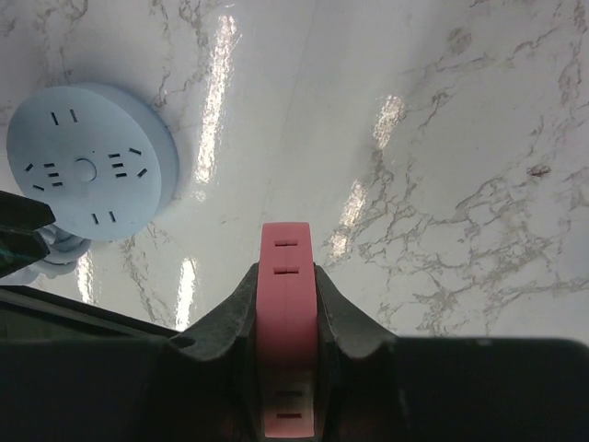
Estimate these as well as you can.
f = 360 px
From the camera, point x=126, y=158 is more distant than the plug at x=287, y=250 by 108 millimeters.
From where the picture was taken, point x=195, y=257 is about 286 millimeters away.
Judging by eye, point x=105, y=289 is 313 millimeters from the camera.
The distance separating point x=195, y=257 and the plug at x=287, y=250 is roughly 189 millimeters.
